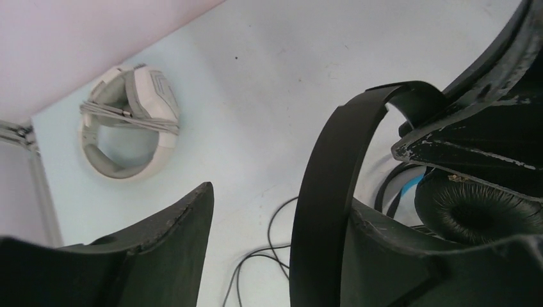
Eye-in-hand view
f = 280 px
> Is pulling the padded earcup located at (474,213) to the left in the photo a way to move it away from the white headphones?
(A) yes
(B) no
(B)
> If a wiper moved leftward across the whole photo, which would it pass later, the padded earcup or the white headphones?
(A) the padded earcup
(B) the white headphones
(B)
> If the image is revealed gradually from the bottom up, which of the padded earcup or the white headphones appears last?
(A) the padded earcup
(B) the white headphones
(B)
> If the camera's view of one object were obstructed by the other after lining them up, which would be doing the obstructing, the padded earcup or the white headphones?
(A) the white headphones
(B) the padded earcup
(B)
